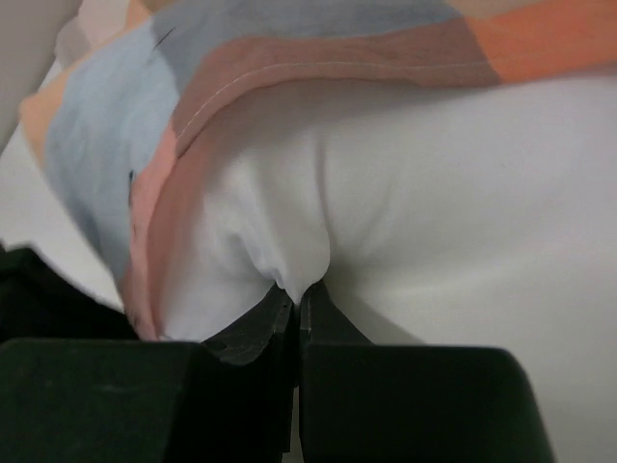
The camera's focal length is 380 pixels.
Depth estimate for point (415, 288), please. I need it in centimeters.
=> 17.1cm
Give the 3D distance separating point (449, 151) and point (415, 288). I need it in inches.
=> 2.5in
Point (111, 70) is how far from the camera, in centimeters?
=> 16.4cm
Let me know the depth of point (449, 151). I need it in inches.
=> 6.6in
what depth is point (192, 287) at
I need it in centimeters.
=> 15.0cm
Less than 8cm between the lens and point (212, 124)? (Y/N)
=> N
